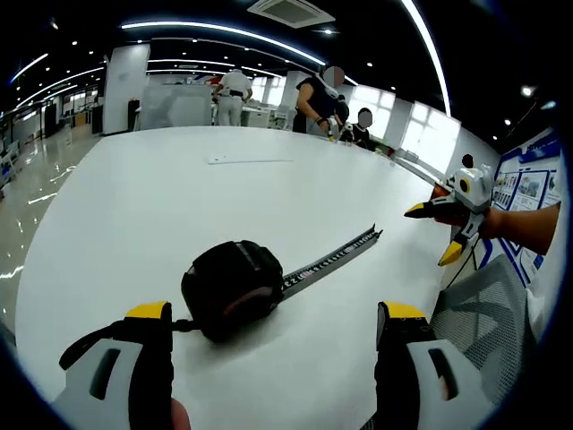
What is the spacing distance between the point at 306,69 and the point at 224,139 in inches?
234.78

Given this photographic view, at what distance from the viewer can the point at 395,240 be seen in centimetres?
36.8

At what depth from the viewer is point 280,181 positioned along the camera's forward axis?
0.48m

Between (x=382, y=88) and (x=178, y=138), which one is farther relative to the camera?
(x=382, y=88)

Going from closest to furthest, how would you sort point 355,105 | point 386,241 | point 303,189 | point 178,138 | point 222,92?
1. point 386,241
2. point 303,189
3. point 178,138
4. point 222,92
5. point 355,105

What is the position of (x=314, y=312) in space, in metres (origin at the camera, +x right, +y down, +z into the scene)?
(0.037, 0.107, 0.195)

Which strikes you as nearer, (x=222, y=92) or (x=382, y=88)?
(x=222, y=92)

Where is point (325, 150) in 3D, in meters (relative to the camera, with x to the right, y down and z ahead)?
(0.241, -0.383, 1.001)

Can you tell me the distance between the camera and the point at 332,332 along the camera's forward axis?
0.17 meters

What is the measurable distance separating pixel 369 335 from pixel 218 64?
7128 mm

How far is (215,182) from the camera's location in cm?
39.4

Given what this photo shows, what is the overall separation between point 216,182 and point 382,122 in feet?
20.39

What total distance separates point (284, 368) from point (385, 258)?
26.3 cm

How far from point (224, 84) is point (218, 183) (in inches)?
99.24

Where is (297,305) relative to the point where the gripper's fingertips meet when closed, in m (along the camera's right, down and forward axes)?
(0.014, 0.040, 0.083)

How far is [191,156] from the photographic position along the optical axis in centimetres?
49.8

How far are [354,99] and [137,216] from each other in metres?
6.93

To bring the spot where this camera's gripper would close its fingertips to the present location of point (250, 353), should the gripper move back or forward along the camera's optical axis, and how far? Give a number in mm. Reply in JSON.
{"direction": "forward", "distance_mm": 25}

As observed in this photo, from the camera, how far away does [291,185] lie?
46.8 cm

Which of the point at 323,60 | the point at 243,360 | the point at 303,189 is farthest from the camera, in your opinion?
the point at 323,60

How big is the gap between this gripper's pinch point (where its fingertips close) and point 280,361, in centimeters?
7.9

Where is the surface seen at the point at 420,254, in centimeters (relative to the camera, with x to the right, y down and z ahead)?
(31.3, 8.3, 34.2)

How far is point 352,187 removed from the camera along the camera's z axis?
1.878ft

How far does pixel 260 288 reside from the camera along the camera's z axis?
0.426 feet

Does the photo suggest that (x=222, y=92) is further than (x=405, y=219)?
Yes

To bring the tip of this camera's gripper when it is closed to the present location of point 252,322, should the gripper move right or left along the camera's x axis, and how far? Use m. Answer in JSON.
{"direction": "left", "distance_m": 0.033}

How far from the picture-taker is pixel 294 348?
153mm
